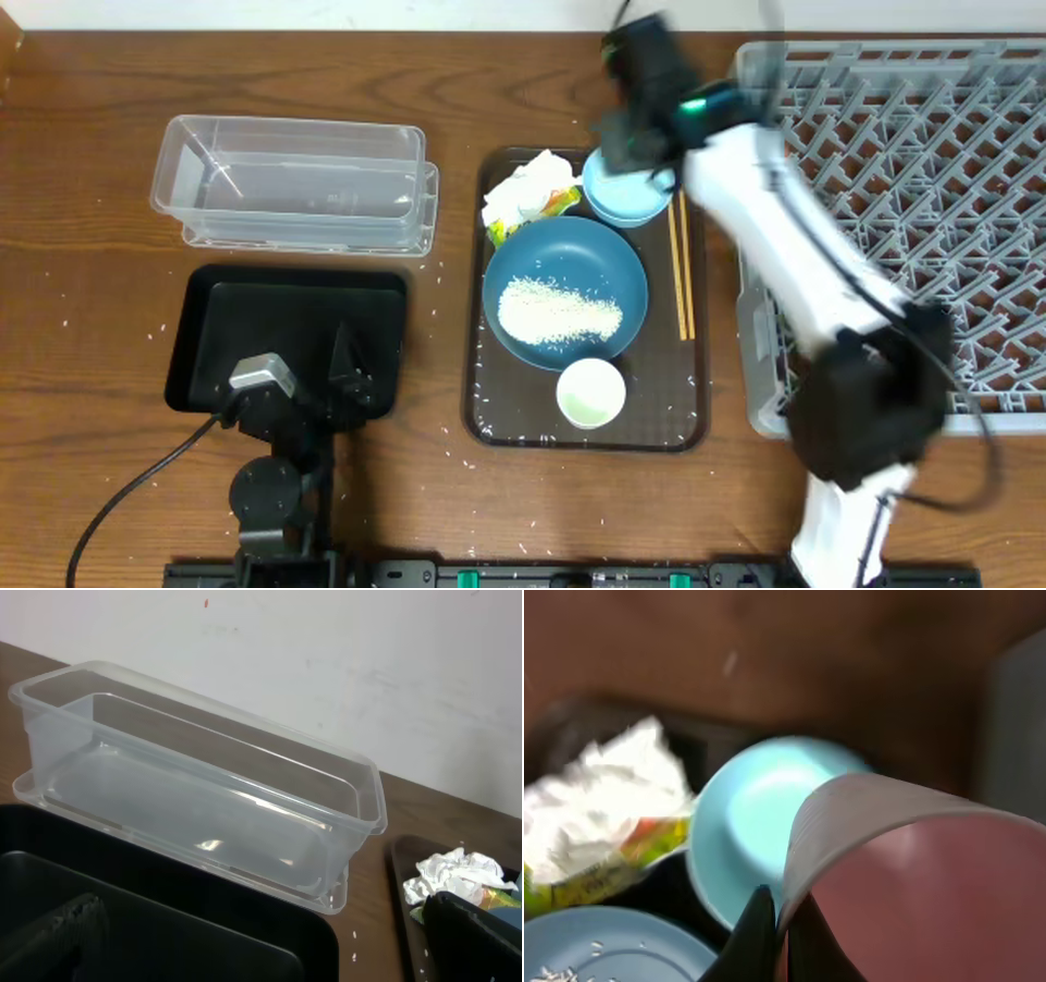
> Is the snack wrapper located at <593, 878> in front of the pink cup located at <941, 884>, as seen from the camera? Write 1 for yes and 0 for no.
0
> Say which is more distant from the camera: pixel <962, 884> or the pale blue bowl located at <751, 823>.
The pale blue bowl located at <751, 823>.
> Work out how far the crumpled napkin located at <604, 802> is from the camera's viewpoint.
About 22.1 centimetres.
